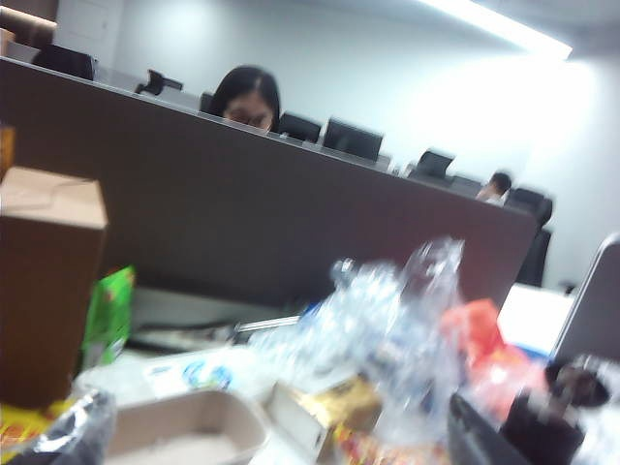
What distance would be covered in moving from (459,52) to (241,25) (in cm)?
211.2

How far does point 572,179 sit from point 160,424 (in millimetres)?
4386

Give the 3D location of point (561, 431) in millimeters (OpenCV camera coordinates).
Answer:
(208, 170, 378)

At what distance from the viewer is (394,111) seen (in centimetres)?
442.5

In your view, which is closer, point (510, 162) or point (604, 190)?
point (604, 190)

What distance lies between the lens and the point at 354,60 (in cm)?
429.7

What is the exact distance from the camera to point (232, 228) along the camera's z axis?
2.491 ft

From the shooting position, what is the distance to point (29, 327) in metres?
0.416

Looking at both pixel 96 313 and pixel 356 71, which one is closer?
pixel 96 313

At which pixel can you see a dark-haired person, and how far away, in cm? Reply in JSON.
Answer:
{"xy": [247, 97], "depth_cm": 132.4}

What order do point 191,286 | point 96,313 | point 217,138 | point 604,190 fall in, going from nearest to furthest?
point 96,313
point 217,138
point 191,286
point 604,190

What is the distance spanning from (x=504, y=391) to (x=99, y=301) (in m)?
0.535

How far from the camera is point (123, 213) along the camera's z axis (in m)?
0.708

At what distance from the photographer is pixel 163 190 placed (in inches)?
28.00

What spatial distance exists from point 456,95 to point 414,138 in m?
0.576

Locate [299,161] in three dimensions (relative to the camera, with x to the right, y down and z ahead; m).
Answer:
(-0.031, -0.124, 0.749)

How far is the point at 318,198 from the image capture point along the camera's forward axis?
778 mm

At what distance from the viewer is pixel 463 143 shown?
14.765ft
